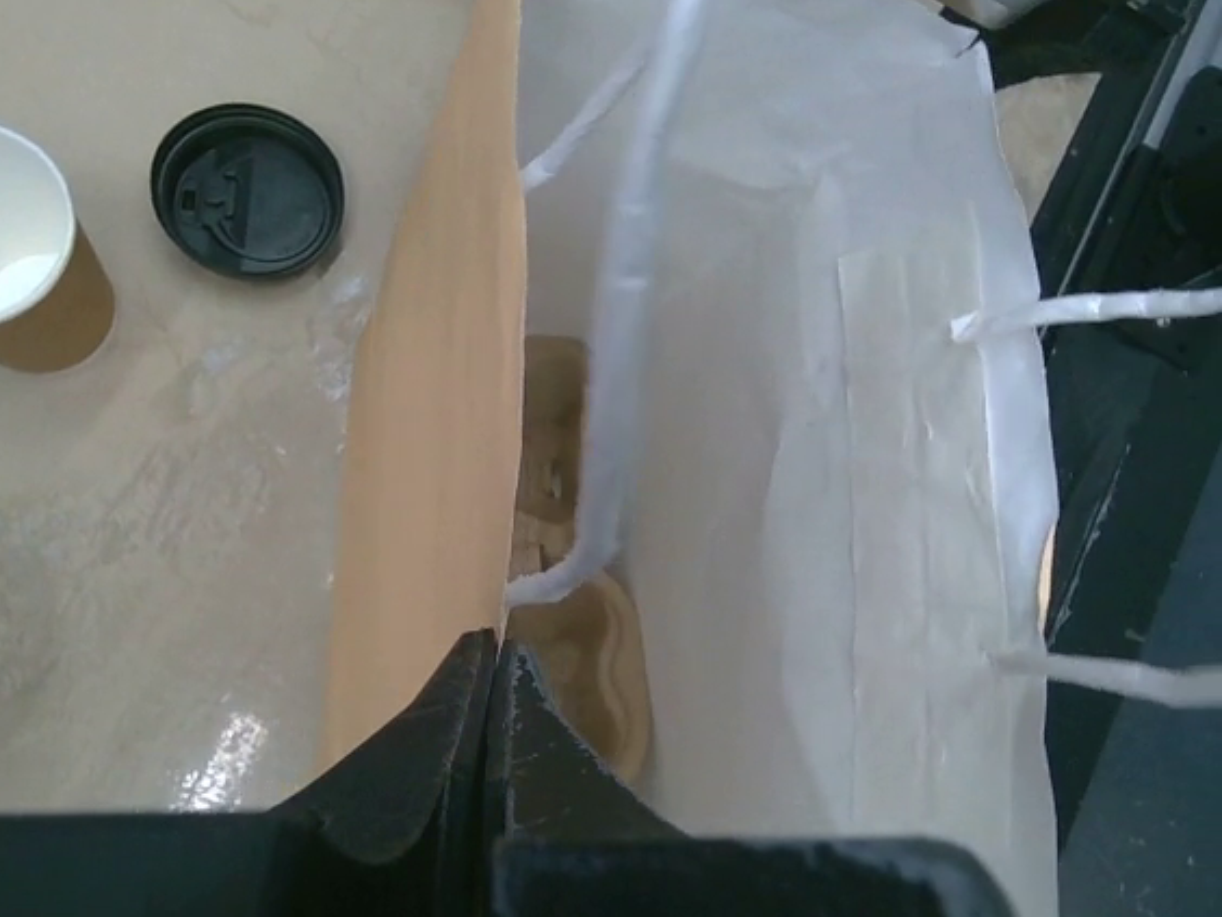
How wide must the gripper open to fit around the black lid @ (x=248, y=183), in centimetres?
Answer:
Roughly 9.1 centimetres.
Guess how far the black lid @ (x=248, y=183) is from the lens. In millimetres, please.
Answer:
Approximately 427 millimetres.
